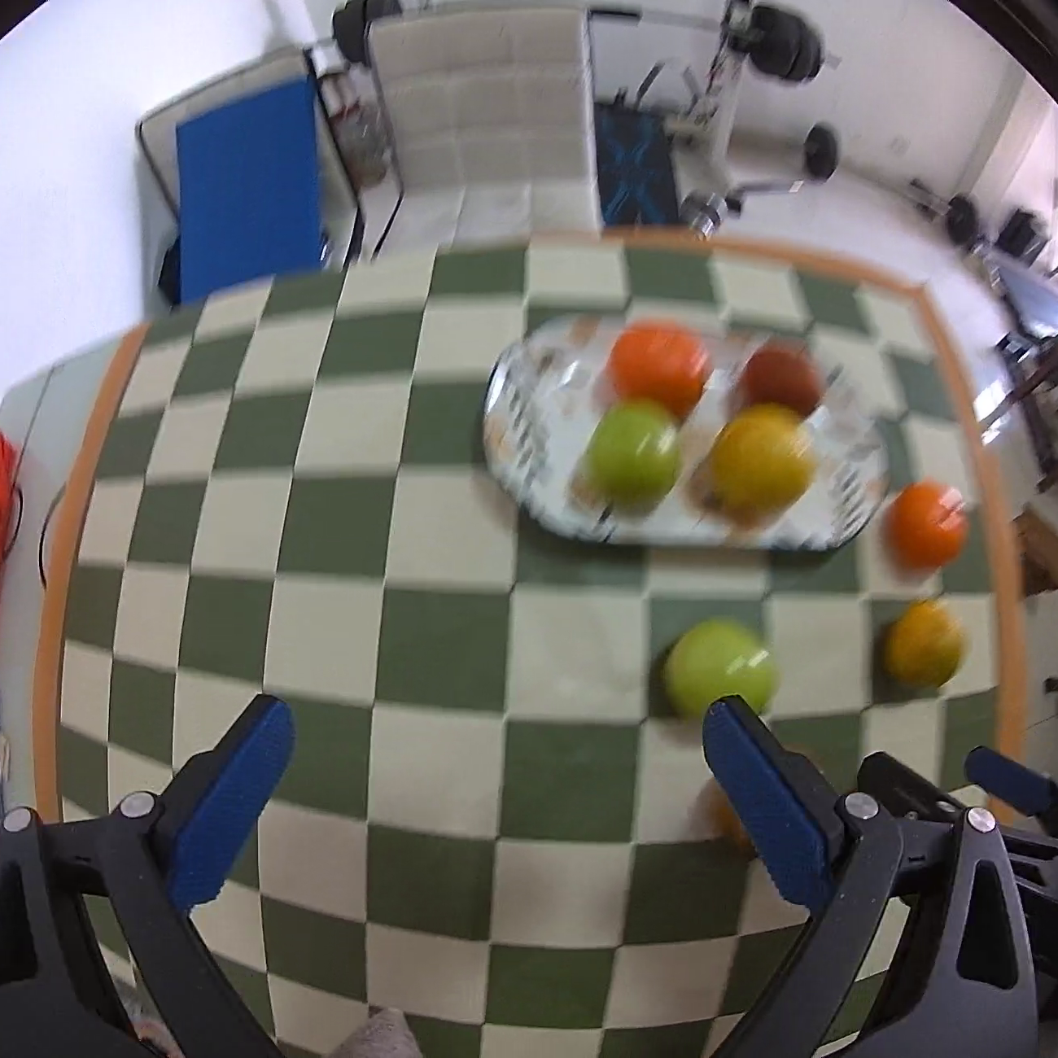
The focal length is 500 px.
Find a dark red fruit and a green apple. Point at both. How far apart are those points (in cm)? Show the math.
Dark red fruit: at (780, 381), depth ≈ 25.8 cm
Green apple: at (633, 462), depth ≈ 25.5 cm
Difference across the image ≈ 11.7 cm
Depth difference = 25.8 - 25.5 = 0.3 cm
Distance = √(difference across the image² + depth difference²) = √(11.7² + 0.3²) = 11.7 cm
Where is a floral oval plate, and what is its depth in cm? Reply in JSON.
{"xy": [542, 424], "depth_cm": 31.5}
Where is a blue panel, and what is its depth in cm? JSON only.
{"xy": [249, 196], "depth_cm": 65.3}
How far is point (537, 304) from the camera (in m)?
0.354
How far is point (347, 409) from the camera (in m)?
0.345
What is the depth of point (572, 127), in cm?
68.2
